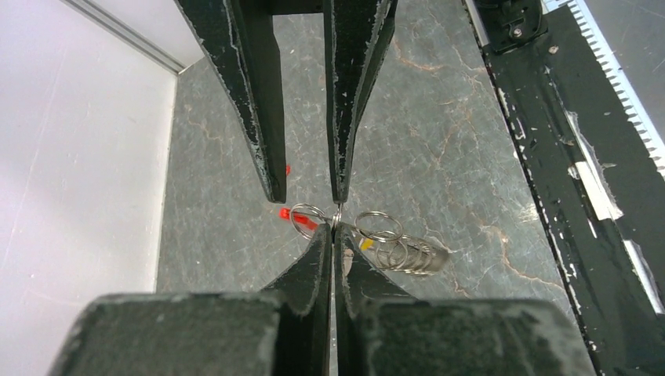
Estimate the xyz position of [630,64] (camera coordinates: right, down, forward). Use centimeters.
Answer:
(33.9, -14.4, 38.9)

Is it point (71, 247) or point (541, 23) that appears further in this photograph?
point (71, 247)

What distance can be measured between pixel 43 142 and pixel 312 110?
1.640 feet

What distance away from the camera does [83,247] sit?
62.6 centimetres

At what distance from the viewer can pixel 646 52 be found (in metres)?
0.38

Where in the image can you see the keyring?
(396,249)

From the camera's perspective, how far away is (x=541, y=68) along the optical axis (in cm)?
43.7

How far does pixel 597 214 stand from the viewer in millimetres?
362

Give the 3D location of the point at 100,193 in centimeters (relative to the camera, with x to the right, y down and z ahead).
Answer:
(-48.1, 1.0, 68.0)

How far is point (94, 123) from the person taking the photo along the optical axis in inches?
27.87

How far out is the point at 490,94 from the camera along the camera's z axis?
0.46m

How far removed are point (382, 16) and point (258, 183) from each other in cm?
56.7

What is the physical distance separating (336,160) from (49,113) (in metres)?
0.77

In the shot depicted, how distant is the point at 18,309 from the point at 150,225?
262mm

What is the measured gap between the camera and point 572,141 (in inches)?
15.43

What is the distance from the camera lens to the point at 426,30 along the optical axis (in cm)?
54.8

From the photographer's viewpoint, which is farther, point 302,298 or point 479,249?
point 479,249

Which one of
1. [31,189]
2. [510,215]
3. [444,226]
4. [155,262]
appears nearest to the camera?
[510,215]
